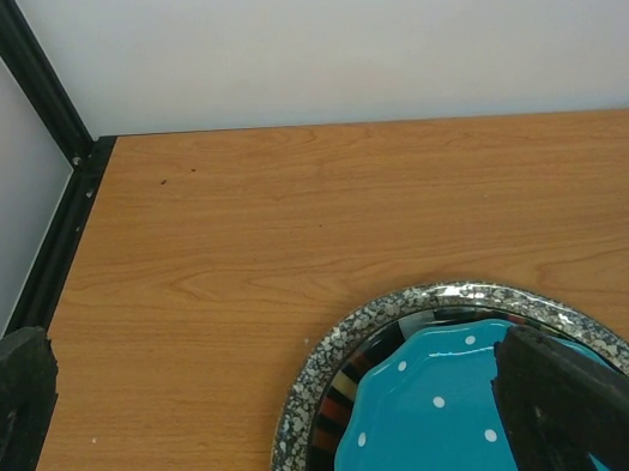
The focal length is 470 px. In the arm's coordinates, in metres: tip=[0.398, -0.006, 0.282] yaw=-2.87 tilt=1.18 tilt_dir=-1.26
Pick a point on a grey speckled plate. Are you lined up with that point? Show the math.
Grey speckled plate: pixel (385, 309)
Spot straight below the gripper: below the picture
Error right in the picture ≈ 0.064 m
Error up in the picture ≈ 0.137 m
Picture right, in the arm's axes = (cos(yaw), sin(yaw)) = (cos(-2.87), sin(-2.87)) = (-0.963, -0.268)
Picture up, in the arm's axes = (-sin(yaw), cos(yaw)) = (0.268, -0.963)
Move = error right · picture right + error up · picture up = 0.064 · (-0.963, -0.268) + 0.137 · (0.268, -0.963) = (-0.025, -0.149) m
New position = tip + move = (0.398, -0.006) + (-0.025, -0.149) = (0.373, -0.155) m
Length of the move = √((-0.025)² + (-0.149)²) = 0.151 m
Lined up (within 0.02 m)? 0.151 ≥ 0.02, so no
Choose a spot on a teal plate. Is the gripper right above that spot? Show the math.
Teal plate: pixel (425, 414)
Spot straight below the gripper: below the picture
Error right in the picture ≈ 0.076 m
Error up in the picture ≈ 0.056 m
Picture right, in the arm's axes = (cos(yaw), sin(yaw)) = (cos(-2.87), sin(-2.87)) = (-0.963, -0.268)
Picture up, in the arm's axes = (-sin(yaw), cos(yaw)) = (0.268, -0.963)
Move = error right · picture right + error up · picture up = 0.076 · (-0.963, -0.268) + 0.056 · (0.268, -0.963) = (-0.058, -0.074) m
New position = tip + move = (0.398, -0.006) + (-0.058, -0.074) = (0.340, -0.080) m
Length of the move = √((-0.058)² + (-0.074)²) = 0.094 m
Lined up (within 0.02 m)? 0.094 ≥ 0.02, so no
